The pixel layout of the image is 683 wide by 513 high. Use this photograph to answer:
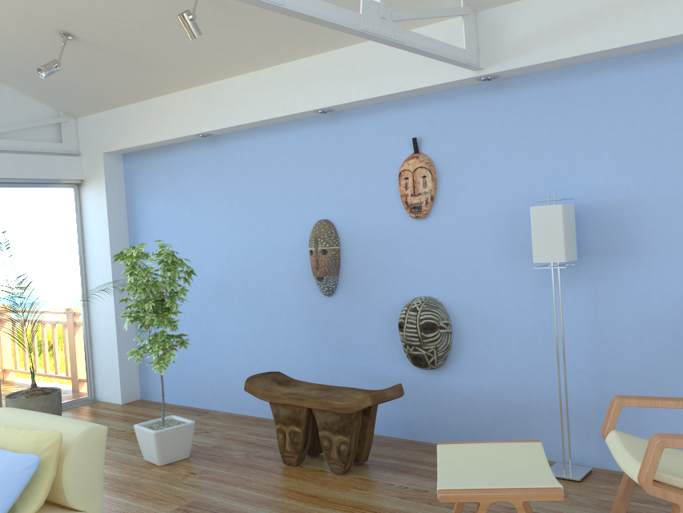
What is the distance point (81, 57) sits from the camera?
5.21 metres

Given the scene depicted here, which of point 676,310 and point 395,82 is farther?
point 395,82

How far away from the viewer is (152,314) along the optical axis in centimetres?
439

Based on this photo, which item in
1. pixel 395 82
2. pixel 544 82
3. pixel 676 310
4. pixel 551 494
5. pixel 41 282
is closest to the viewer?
pixel 551 494

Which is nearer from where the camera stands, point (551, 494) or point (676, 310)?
point (551, 494)

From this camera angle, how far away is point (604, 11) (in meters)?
3.52

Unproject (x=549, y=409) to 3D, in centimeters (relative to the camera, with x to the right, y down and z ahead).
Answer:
(118, 87, 405)

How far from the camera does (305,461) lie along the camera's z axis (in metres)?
4.35

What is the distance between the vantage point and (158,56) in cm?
501

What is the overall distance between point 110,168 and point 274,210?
6.10 ft

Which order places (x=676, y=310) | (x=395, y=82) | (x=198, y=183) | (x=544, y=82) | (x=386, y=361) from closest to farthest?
(x=676, y=310), (x=544, y=82), (x=395, y=82), (x=386, y=361), (x=198, y=183)

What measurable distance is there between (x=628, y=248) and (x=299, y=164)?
233 centimetres

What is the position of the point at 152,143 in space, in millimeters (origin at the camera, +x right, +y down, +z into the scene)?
(-1533, -919, 5749)

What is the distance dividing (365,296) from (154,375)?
2.45 metres

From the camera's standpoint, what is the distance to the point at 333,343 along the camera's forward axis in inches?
196

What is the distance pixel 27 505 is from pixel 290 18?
299 centimetres

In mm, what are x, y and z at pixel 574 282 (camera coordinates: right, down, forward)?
(1282, 143, 3910)

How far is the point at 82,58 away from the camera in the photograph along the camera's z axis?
5.23 metres

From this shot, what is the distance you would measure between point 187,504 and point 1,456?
1167 millimetres

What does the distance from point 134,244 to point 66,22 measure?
7.00 ft

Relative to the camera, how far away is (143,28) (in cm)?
467

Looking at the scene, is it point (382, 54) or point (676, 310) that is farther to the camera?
point (382, 54)

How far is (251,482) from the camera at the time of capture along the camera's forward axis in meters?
4.04
